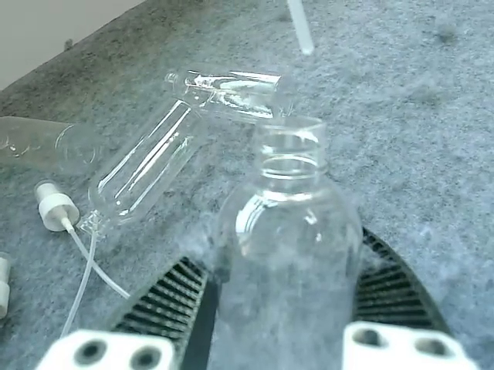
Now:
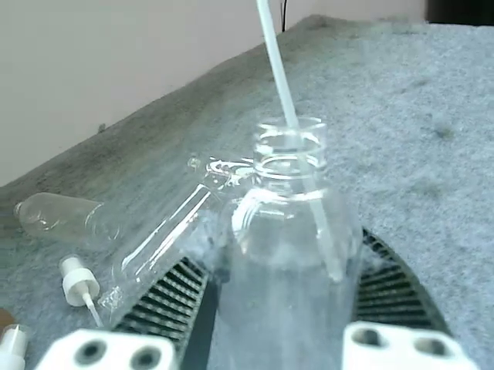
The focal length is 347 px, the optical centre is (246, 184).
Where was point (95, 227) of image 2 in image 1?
[68, 149]
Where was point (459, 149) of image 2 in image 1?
[462, 54]
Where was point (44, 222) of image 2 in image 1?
[13, 148]
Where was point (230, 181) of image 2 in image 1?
[213, 97]
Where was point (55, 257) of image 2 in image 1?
[29, 185]
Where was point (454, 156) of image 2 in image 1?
[456, 62]
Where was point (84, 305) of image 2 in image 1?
[64, 230]
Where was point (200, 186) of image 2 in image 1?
[179, 102]
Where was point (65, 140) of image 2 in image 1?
[29, 59]
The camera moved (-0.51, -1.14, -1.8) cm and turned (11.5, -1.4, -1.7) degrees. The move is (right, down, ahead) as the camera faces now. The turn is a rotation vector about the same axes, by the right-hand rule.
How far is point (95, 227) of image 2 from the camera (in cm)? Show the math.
In image 1: (68, 149)
Lens distortion: small
Corrected for the turn = (68, 149) rotated by (-11.5, 1.4, 1.7) degrees = (79, 214)
Shift in x = 79 - 95 = -16 px
Pixels from centre = 79 - 246 = -167 px
Depth = (focal length * move right - pixels from centre * move ahead) / shift = (347 * (-0.51) - (-167) * (-1.8)) / (-16) = (-176.97 - 300.6) / (-16) = -477.57 / (-16) = 29.8 cm
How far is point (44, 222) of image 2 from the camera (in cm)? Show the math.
In image 1: (13, 148)
Lens distortion: small
Corrected for the turn = (13, 148) rotated by (-11.5, 1.4, 1.7) degrees = (26, 211)
Shift in x = 26 - 44 = -18 px
Pixels from centre = 26 - 246 = -220 px
Depth = (focal length * move right - pixels from centre * move ahead) / shift = (347 * (-0.51) - (-220) * (-1.8)) / (-18) = (-176.97 - 396) / (-18) = -572.97 / (-18) = 31.8 cm
